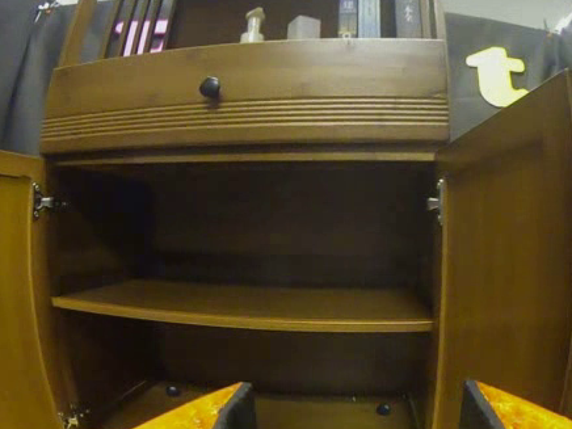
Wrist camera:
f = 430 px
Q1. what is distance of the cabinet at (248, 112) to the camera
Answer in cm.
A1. 48.8

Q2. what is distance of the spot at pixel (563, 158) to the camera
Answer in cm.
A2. 18.4

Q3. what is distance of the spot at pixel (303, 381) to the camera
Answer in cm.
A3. 84.4

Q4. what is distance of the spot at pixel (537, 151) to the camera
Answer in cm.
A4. 21.6

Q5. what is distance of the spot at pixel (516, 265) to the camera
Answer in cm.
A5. 24.8

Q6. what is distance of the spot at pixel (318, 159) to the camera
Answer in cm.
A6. 47.8

